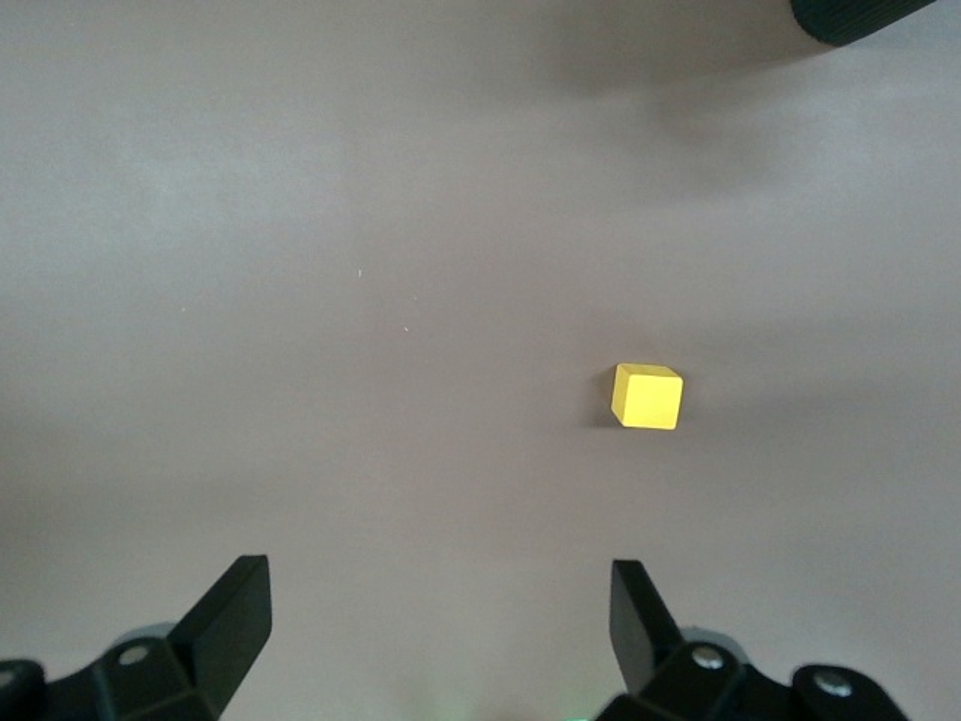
L/R of the small bright yellow cube at pixel (646, 401) w.r.t. gripper ... Right.
gripper advance to level with the small bright yellow cube at pixel (646, 401) ... 345 mm.
